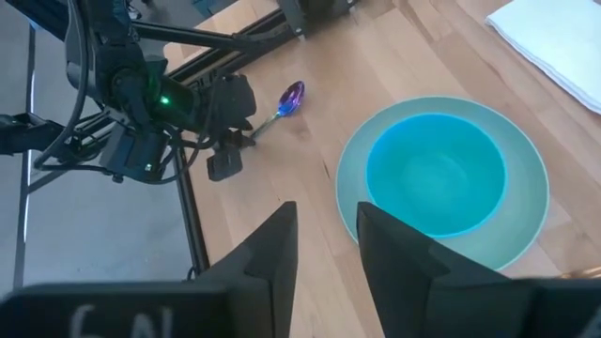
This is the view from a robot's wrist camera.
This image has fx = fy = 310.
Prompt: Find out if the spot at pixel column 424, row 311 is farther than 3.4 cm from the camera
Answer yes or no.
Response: Yes

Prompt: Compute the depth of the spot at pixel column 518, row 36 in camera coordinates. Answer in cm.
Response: About 44.6 cm

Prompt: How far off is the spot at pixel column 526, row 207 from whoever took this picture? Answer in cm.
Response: About 36.8 cm

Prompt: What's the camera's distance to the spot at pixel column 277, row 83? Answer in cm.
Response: About 57.7 cm

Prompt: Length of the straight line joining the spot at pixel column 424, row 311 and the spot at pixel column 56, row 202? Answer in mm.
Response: About 2457 mm

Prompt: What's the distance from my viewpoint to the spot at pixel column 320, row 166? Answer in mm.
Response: About 486 mm

